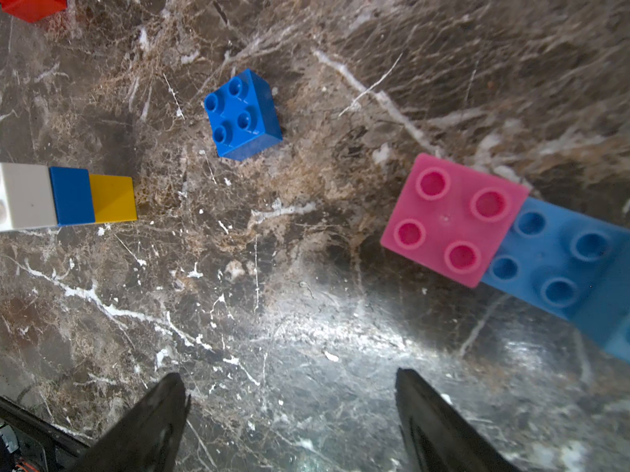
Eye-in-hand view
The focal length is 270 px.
Along the approach vector, what's the offset from the TCP to the longer light blue brick seen at column 568, row 266 (metres)? Number only.
0.012
Current distance from fingertips to the pink brick seen at column 454, row 219 (metres)? Number only.
0.076
Is the target, the longer light blue brick seen at column 568, row 266, left or right of where the fingers are?
right
